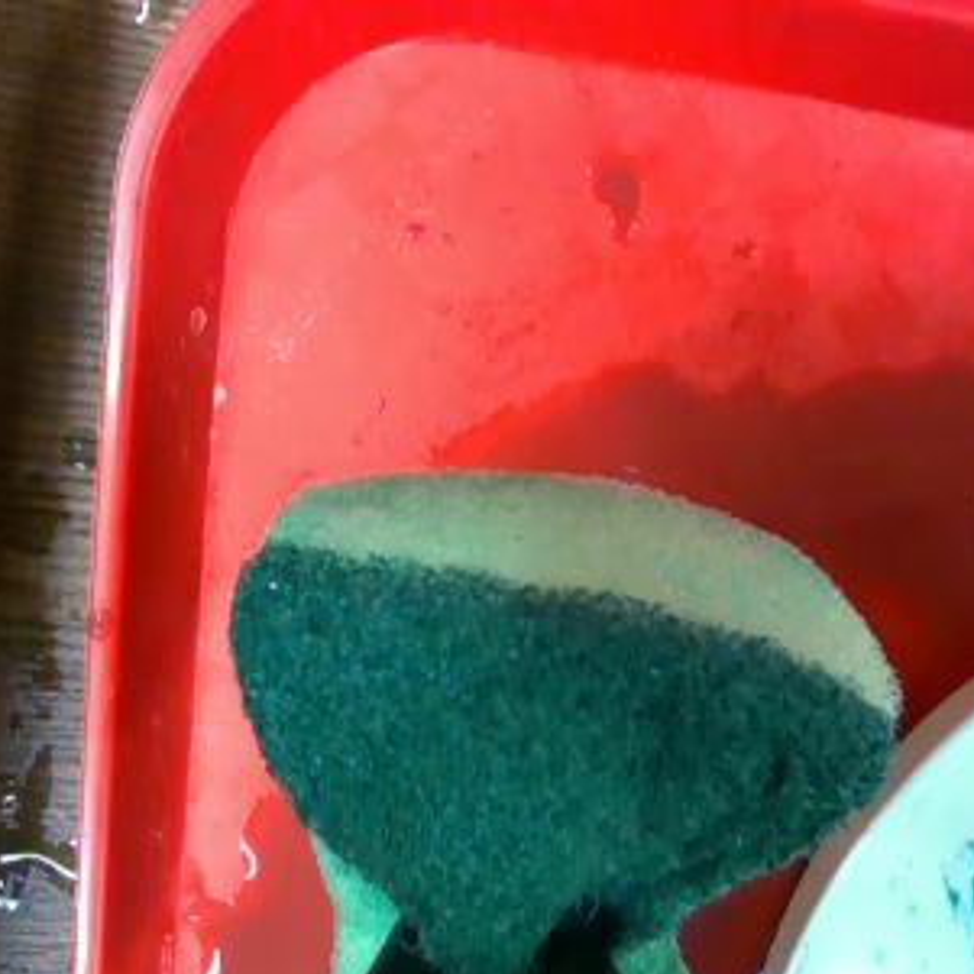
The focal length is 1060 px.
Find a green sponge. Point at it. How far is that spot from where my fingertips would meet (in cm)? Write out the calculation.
Where the fingertips would meet: at (490, 956), depth ~ 9.5 cm
Green sponge: at (567, 681), depth ~ 7.6 cm
Ahead = object depth - fingertip depth = 7.6 - 9.5 = -1.9 cm
Right of the fingertips ~ 0.6 cm
Down from the fingertips ~ -2.7 cm
Distance = sqrt(ahead**2 + right**2 + down**2) = sqrt((-1.9)**2 + 0.6**2 + (-2.7)**2) = 3.4 cm
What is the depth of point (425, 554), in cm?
7.7
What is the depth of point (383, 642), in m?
0.08
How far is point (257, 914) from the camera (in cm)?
17.7
